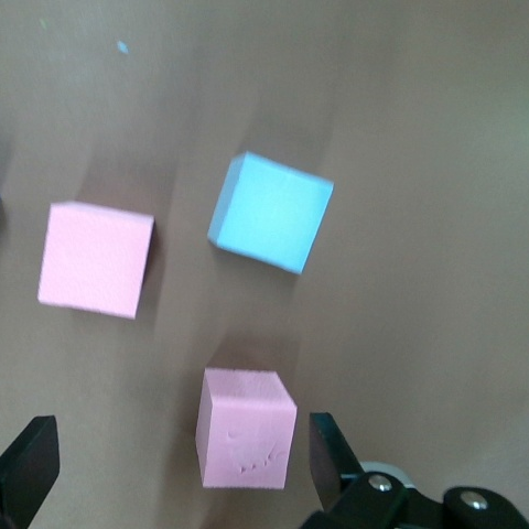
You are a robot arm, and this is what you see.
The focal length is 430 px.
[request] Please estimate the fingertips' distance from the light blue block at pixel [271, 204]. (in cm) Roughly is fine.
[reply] About 15 centimeters.
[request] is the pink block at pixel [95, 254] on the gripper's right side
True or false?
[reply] False
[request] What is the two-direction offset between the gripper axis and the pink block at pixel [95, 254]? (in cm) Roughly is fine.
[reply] To line the gripper up with the pink block at pixel [95, 254] in its own frame, it should move 6 centimeters to the left and 6 centimeters up.
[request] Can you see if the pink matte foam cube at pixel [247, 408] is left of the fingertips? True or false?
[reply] False
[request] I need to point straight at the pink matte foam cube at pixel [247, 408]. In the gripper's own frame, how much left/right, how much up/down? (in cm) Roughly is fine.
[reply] Move 4 centimeters to the right and 5 centimeters down.
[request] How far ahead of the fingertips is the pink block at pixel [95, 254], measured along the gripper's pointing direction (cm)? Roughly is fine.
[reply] Around 10 centimeters to go.
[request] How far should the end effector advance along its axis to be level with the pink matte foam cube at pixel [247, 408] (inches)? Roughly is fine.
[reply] Estimated 4 inches.
